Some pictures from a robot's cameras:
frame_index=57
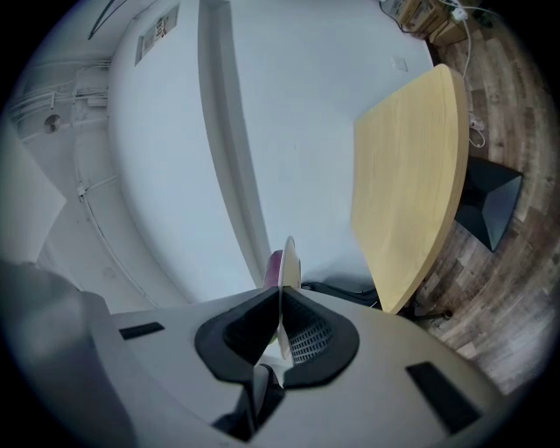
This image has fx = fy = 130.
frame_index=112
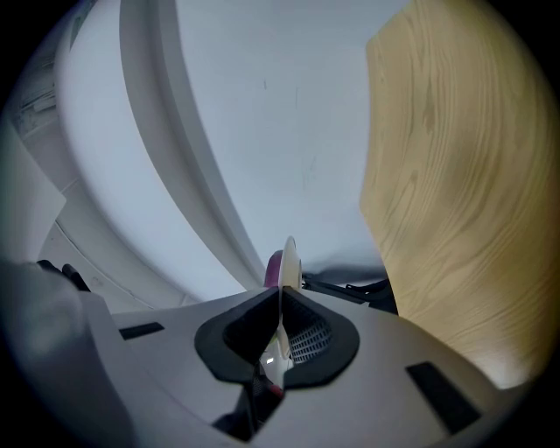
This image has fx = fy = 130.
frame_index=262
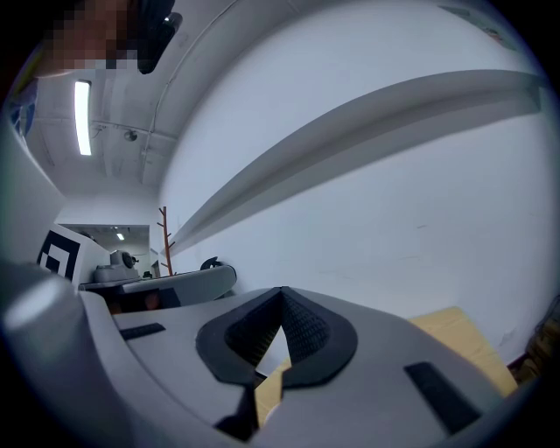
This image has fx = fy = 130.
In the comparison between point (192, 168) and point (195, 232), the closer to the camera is point (192, 168).
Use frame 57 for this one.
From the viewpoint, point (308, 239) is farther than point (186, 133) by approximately 14.9 inches.
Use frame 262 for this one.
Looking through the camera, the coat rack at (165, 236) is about 42.5 inches away.
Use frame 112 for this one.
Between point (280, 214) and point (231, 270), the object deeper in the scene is point (231, 270).
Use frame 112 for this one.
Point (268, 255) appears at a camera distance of 36.5 inches.
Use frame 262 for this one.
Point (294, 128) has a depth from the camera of 16.7 inches.
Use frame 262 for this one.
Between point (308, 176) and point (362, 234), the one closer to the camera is point (362, 234).
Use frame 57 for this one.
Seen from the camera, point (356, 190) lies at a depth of 26.5 inches.
